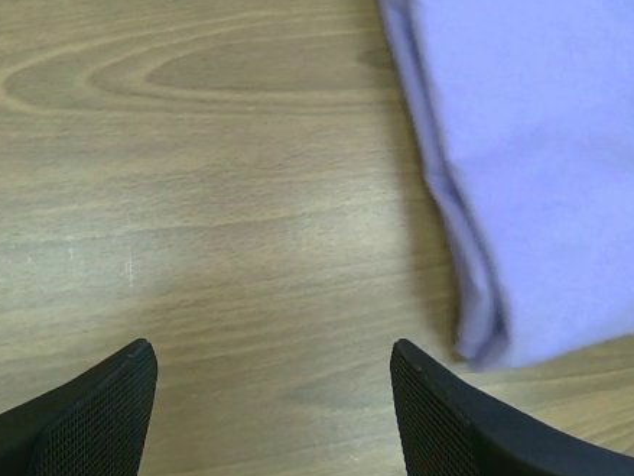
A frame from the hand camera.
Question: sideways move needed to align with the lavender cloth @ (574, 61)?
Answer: Maybe 13.7 cm right.

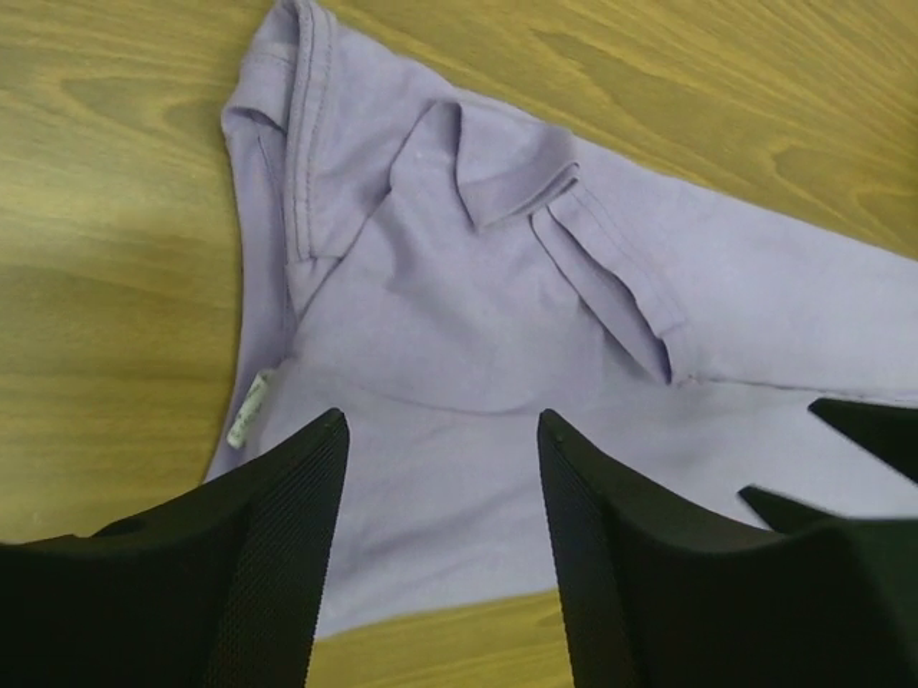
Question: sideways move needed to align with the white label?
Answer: Maybe 7.6 cm left.

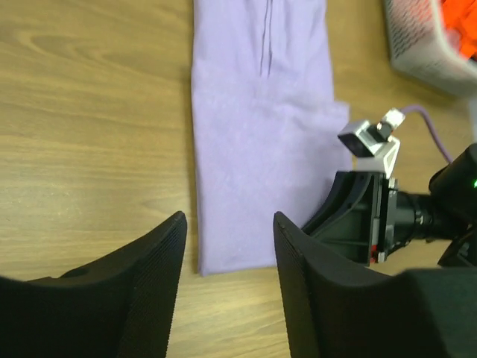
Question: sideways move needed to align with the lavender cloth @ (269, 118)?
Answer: Maybe 4.2 cm right.

